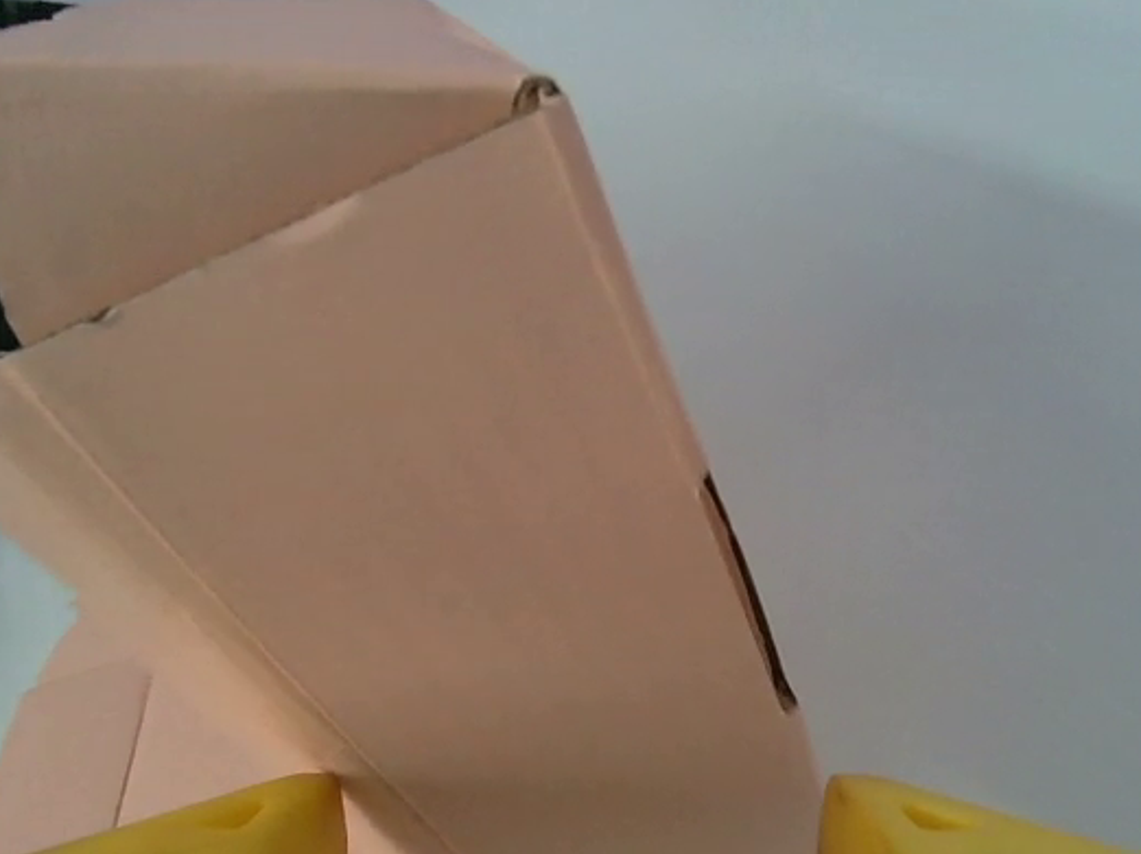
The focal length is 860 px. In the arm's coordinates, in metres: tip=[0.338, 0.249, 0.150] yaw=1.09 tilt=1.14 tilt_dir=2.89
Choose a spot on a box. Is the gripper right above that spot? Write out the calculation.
Box: at (427, 531)
Where the gripper would land: (639, 836)
Offset right in the image ~ -0.001 m
Offset up in the image ~ 0.017 m
Image right, in the arm's axes = (cos(yaw), sin(yaw)) = (cos(1.09), sin(1.09)) = (0.462, 0.887)
Image up, in the arm's axes = (-sin(yaw), cos(yaw)) = (-0.887, 0.462)
Move = offset right * image right + offset up * image up = -0.001 * (0.462, 0.887) + 0.017 * (-0.887, 0.462) = (-0.016, 0.007) m
New position = tip + move = (0.338, 0.249) + (-0.016, 0.007) = (0.322, 0.256) m
Length of the move = sqrt((-0.016)**2 + 0.007**2) = 0.017 m
Lined up (within 0.02 m)? 0.017 < 0.02, so yes
